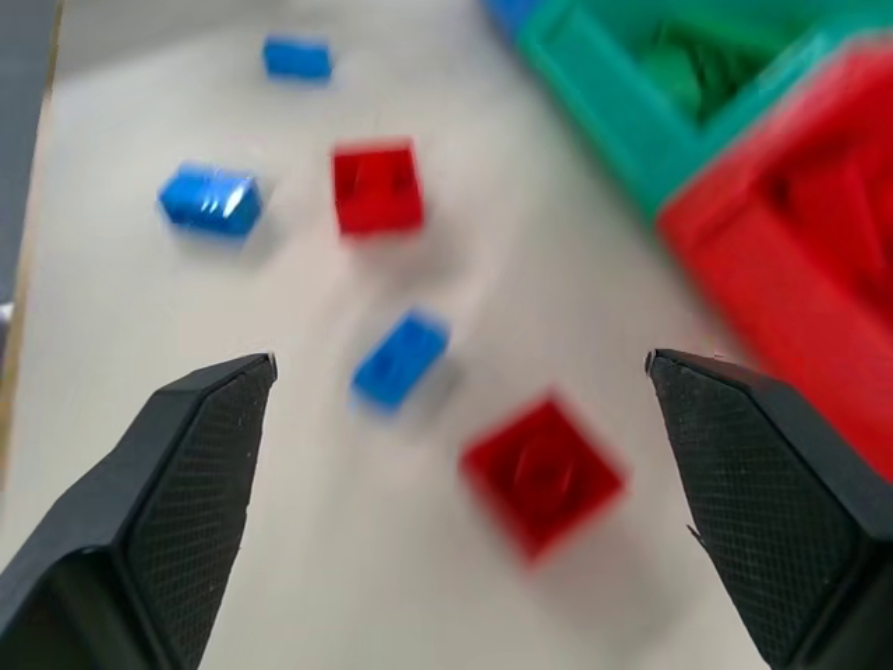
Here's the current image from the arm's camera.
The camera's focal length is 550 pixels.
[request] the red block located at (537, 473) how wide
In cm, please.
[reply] 3.1 centimetres
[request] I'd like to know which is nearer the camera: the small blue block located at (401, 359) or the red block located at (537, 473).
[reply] The red block
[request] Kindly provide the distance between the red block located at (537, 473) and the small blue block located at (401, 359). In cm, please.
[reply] 5.5 centimetres
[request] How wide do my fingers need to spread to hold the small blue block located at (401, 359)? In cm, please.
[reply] 1.7 centimetres
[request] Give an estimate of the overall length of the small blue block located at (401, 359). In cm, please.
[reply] 3.4 centimetres
